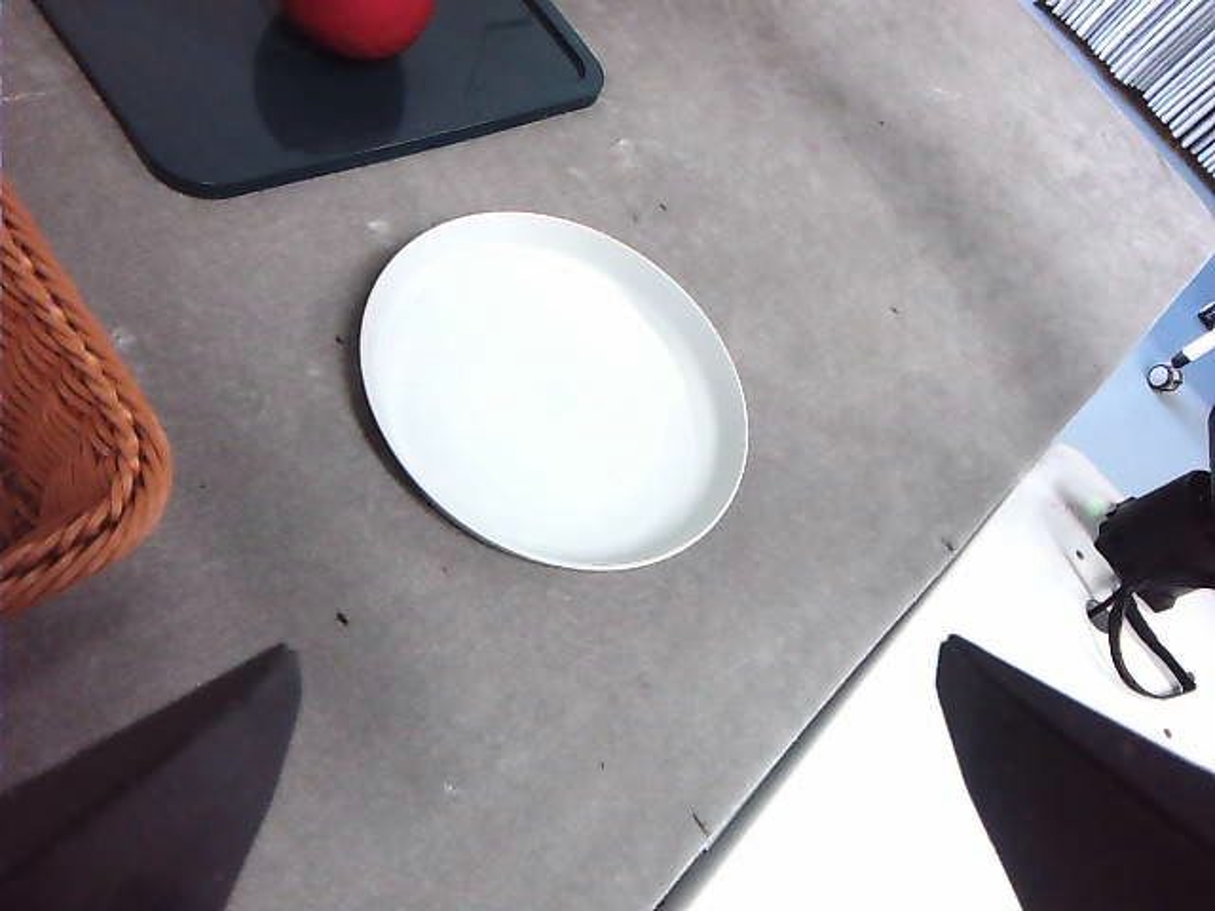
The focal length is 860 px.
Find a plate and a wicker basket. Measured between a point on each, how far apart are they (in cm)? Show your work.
Plate: at (555, 390), depth ≈ 40.4 cm
Wicker basket: at (86, 465), depth ≈ 26.0 cm
Difference across the image ≈ 13.4 cm
Depth difference = 40.4 - 26.0 = 14.4 cm
Straight-line distance = √(difference across the image² + depth difference²) = √(13.4² + 14.4²) = 19.7 cm
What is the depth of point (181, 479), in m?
0.32
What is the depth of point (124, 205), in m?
0.36
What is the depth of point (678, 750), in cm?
35.3
